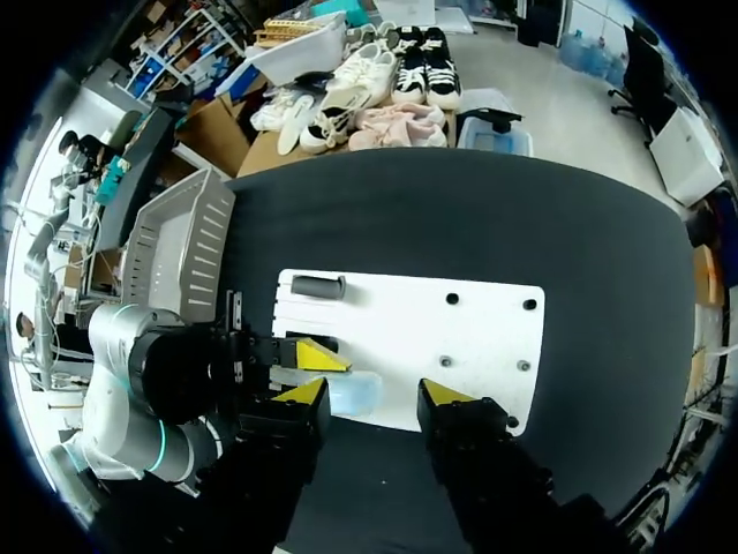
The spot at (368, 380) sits 14.3 cm from the camera.
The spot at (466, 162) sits 25.3 cm from the camera.
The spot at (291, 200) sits 30.8 cm from the camera.
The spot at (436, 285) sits 23.4 cm from the camera.
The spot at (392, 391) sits 23.0 cm from the camera.
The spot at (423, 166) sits 26.5 cm from the camera.
